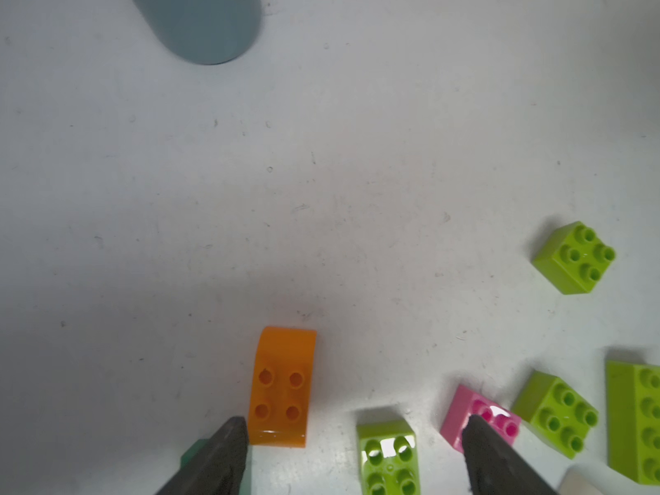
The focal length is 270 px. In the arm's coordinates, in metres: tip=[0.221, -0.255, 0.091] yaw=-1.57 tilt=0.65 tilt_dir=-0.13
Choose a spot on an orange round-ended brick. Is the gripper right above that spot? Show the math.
Orange round-ended brick: at (284, 386)
Going straight down, the gripper lands at: (329, 376)
Offset right in the image ≈ -0.026 m
Offset up in the image ≈ 0.000 m
Image right, in the arm's axes = (cos(yaw), sin(yaw)) = (cos(-1.57), sin(-1.57)) = (0.001, -1.000)
Image up, in the arm's axes = (-sin(yaw), cos(yaw)) = (1.000, 0.001)
Move = offset right × image right + offset up × image up = -0.026 × (0.001, -1.000) + 0.000 × (1.000, 0.001) = (0.000, 0.026) m
New position = tip + move = (0.221, -0.255) + (0.000, 0.026) = (0.221, -0.229) m
Length of the move = √(0.000² + 0.026²) = 0.026 m
Lined up (within 0.02 m)? 0.026 ≥ 0.02, so no
